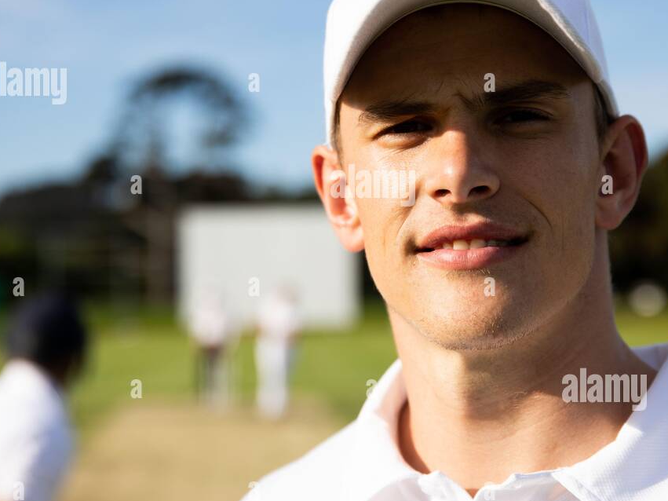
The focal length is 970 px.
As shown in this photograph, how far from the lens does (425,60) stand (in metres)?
1.76

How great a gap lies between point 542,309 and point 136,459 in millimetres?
11072

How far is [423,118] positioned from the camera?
173 centimetres

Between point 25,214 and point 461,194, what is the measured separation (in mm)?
49230

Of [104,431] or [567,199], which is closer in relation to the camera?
[567,199]

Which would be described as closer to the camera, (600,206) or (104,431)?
(600,206)

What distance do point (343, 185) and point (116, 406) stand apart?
16344mm

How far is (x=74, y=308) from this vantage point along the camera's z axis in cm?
460

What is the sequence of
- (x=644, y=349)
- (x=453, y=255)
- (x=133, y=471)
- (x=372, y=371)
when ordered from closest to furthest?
1. (x=453, y=255)
2. (x=644, y=349)
3. (x=133, y=471)
4. (x=372, y=371)

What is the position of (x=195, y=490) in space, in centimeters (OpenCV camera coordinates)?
(-142, 245, 1011)

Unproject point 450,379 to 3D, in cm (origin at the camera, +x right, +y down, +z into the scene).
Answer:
(22, 24, 183)

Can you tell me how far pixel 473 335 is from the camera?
5.52 feet

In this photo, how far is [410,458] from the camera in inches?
78.8

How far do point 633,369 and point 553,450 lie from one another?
0.26m

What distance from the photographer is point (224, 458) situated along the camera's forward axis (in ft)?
39.4

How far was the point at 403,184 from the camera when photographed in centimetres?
173

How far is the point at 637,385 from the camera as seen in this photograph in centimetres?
191

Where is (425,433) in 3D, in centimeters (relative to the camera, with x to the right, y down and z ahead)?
(18, 37, 196)

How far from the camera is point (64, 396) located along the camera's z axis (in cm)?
437

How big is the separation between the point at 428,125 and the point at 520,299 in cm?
35

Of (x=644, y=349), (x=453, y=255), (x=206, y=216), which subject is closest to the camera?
(x=453, y=255)

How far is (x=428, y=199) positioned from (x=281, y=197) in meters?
48.6
